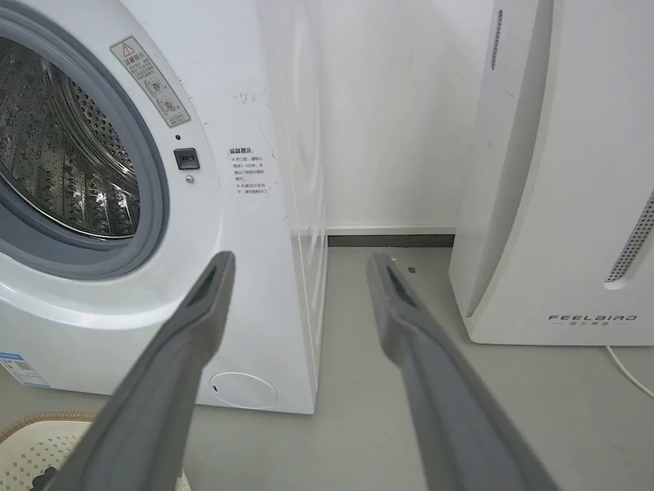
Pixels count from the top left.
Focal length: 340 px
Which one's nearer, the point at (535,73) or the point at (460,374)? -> The point at (460,374).
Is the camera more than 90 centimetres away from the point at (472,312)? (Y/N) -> N.
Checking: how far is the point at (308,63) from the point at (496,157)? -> 32.8 centimetres.
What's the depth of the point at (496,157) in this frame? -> 53.5 centimetres.
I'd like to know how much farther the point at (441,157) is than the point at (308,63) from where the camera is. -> 31.1 centimetres.
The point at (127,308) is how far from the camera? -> 47.1 centimetres.
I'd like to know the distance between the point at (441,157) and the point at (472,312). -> 37.4 centimetres.
